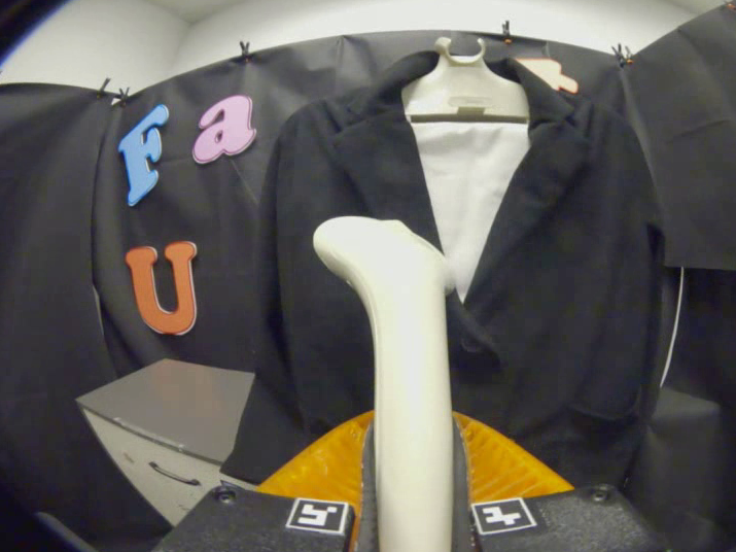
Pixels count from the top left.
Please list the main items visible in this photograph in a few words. Dark jacket, white hanger, white curved handheld object, coloured letters, grey cabinet, black curtains
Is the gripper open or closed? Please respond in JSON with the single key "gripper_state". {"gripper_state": "closed"}
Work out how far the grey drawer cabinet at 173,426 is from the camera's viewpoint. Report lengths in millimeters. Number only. 388
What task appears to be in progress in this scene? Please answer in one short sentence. A white handheld object is being held up in front of a hanging jacket, possibly to steam it.
